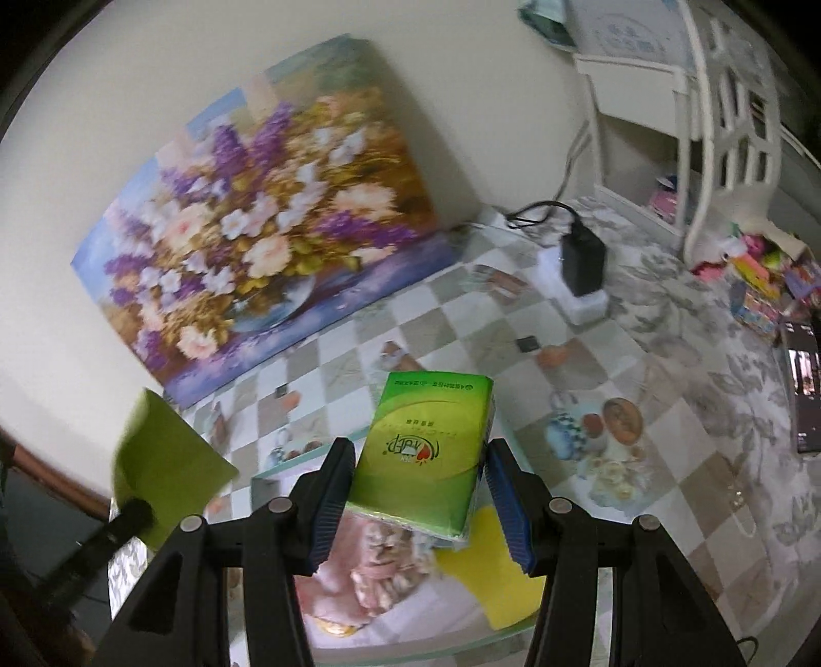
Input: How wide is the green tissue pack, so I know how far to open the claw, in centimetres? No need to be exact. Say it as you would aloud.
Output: four centimetres
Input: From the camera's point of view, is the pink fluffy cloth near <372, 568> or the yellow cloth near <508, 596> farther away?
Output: the pink fluffy cloth
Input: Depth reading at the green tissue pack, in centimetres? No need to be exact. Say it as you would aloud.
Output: ten centimetres
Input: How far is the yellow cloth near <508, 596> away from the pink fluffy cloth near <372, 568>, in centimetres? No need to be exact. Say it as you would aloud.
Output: twelve centimetres
